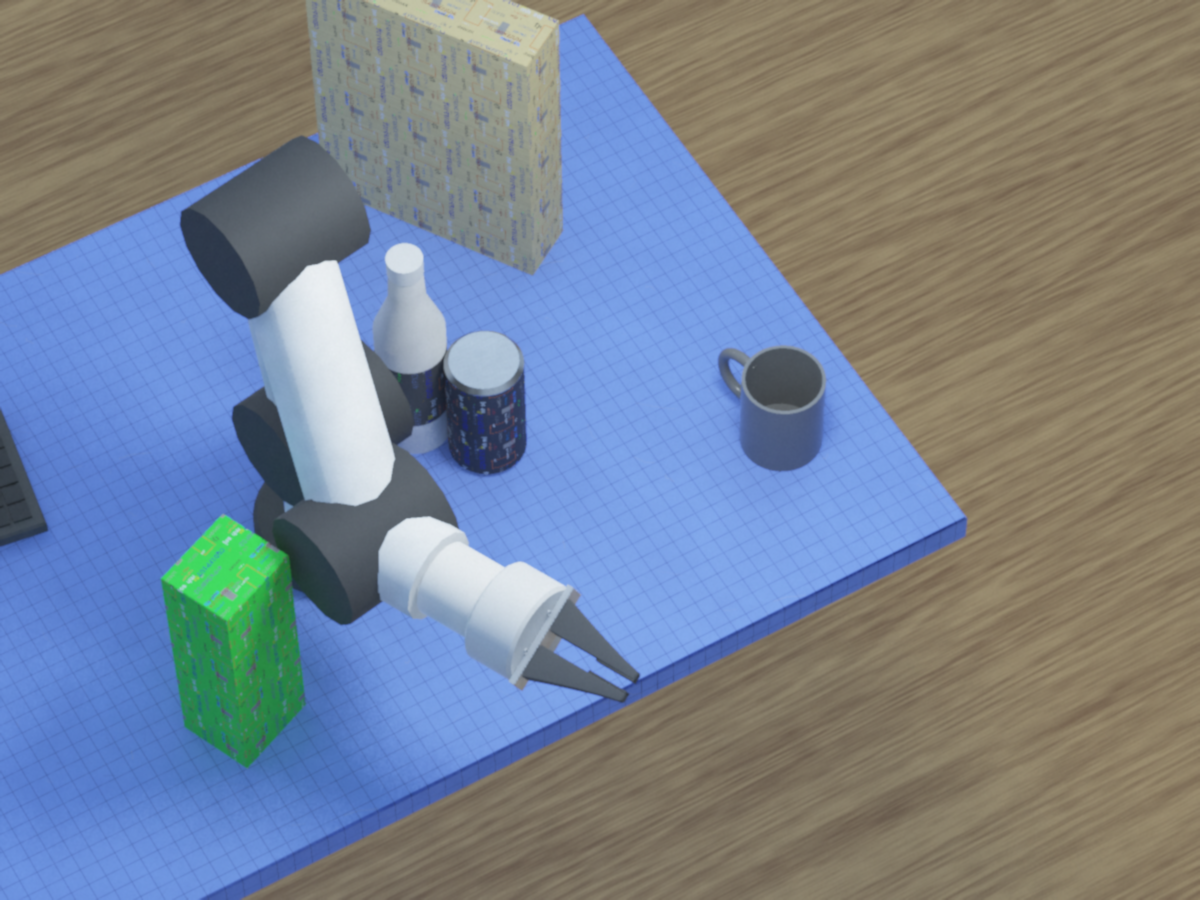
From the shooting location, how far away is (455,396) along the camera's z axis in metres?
3.550

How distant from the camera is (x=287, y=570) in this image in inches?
131.33

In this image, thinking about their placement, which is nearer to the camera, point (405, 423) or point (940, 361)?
point (405, 423)

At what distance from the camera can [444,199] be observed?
3725 mm

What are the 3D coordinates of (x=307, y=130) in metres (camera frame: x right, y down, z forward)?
(-0.332, -0.363, 4.934)

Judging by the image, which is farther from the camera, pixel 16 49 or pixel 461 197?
pixel 16 49

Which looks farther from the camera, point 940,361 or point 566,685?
point 940,361

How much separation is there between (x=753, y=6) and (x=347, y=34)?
148.9 centimetres

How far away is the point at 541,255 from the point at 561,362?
0.354ft

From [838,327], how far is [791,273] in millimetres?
90

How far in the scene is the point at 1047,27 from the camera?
5015 mm

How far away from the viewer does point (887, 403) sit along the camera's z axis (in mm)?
4712

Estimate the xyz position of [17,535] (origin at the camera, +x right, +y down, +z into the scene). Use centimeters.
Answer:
(-48.1, 7.1, 358.6)

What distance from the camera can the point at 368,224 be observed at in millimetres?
3298

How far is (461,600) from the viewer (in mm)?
3281

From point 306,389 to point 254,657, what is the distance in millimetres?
225

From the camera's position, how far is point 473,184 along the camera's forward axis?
145.12 inches
